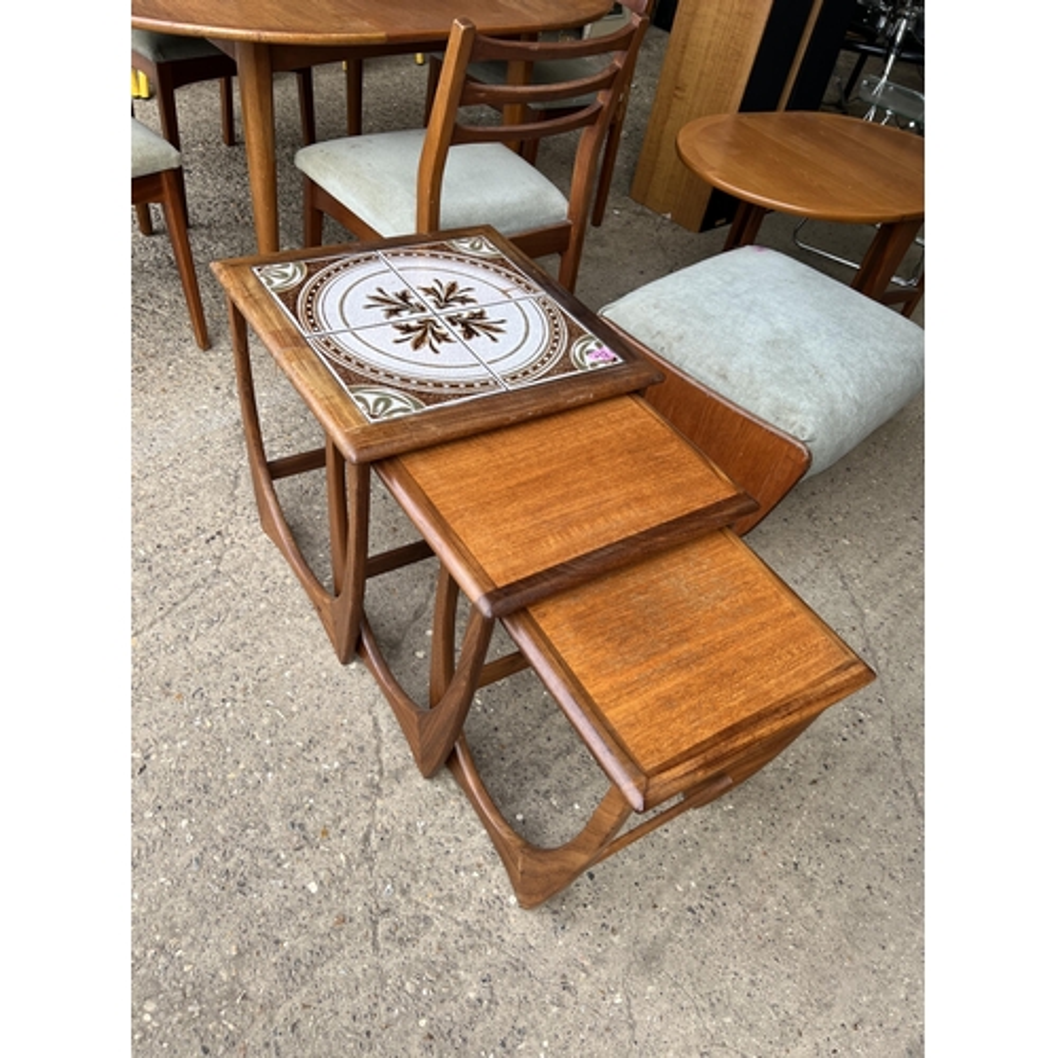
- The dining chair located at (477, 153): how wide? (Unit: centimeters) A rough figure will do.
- 48cm wide.
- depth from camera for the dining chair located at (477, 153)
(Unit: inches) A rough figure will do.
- Depth: 81in.
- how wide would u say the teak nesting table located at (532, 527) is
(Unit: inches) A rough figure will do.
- 18in
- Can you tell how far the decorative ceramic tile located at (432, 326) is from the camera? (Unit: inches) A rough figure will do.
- The decorative ceramic tile located at (432, 326) sits about 57in away.
